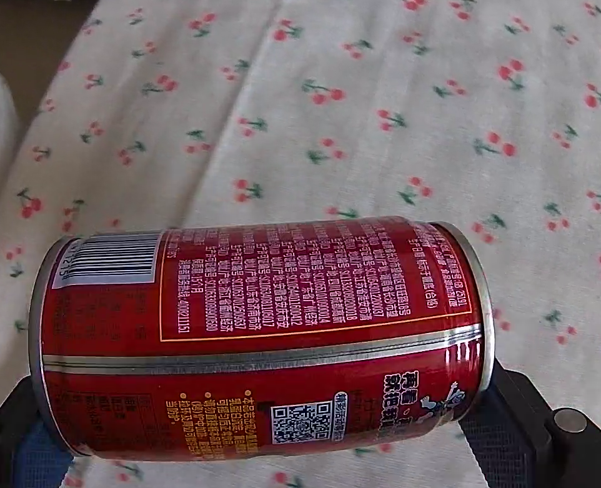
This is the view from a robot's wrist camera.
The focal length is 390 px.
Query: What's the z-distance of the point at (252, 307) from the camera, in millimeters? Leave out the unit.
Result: 83
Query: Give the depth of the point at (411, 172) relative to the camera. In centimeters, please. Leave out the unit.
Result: 18.4
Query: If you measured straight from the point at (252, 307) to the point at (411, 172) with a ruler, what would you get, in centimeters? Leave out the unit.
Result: 12.2
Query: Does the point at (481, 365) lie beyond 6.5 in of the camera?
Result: no
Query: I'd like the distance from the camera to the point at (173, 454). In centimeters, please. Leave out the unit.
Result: 8.6
